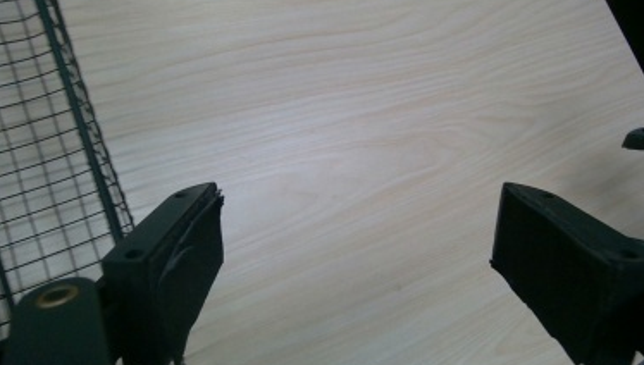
Input: Quick one: depth of point (198, 88)? Reply in plain English.
Output: Looks like 28.1 centimetres.
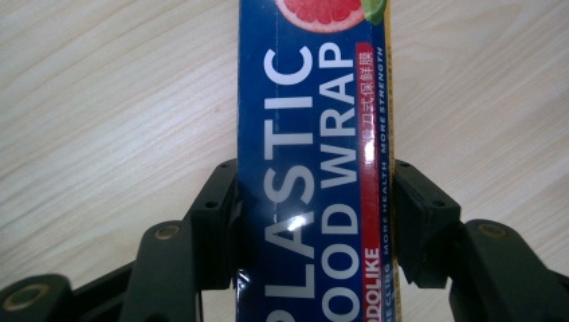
Input: Quick one: depth of point (109, 85)? Reply in plain English.
Output: Looks like 18.1 centimetres.
